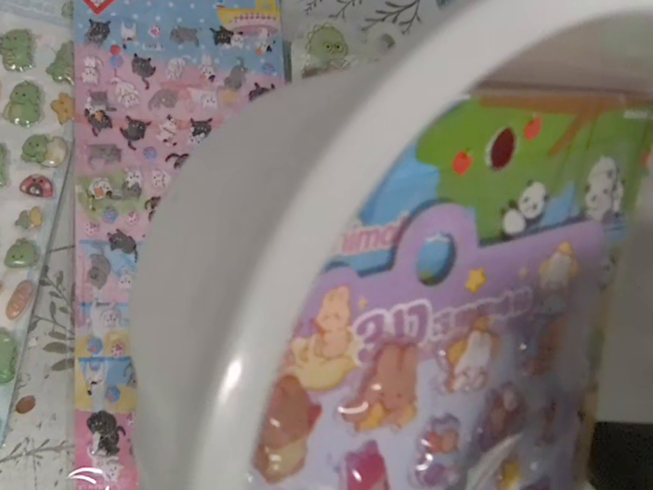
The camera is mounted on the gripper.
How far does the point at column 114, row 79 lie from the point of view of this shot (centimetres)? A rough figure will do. 26
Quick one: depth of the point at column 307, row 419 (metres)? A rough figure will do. 0.11
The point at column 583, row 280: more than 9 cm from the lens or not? Yes.
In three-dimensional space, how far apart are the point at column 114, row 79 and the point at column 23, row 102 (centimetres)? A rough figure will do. 4
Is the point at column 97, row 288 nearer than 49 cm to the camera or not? Yes.
